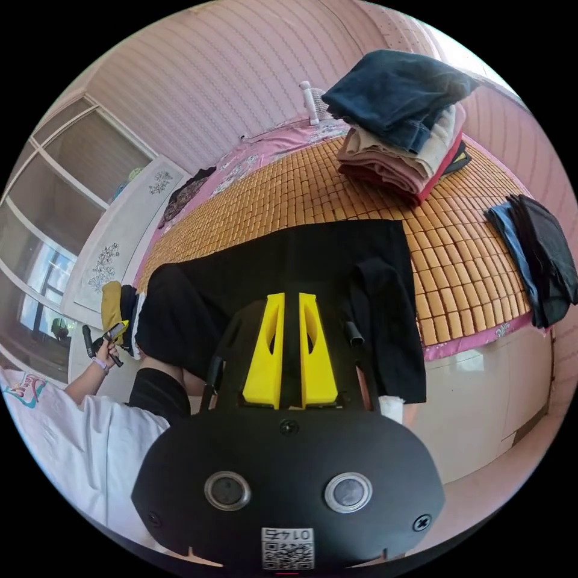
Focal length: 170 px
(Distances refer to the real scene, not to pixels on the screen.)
1. How far is it from point (382, 164) over to point (160, 209)?
Approx. 168.6 centimeters
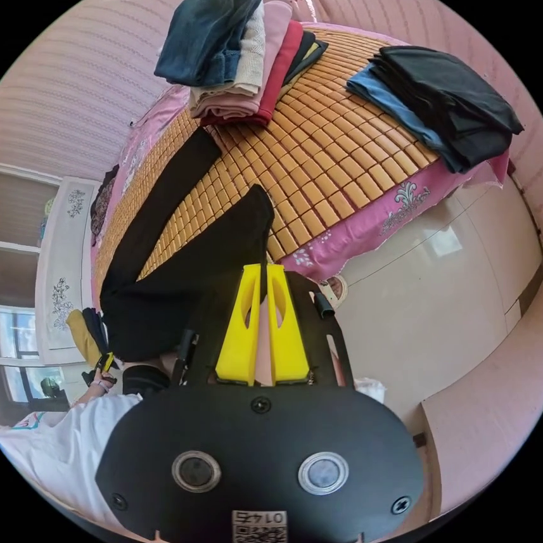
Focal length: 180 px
2. How far is it from point (374, 300) over to point (362, 123)?
Approx. 54.6 centimeters
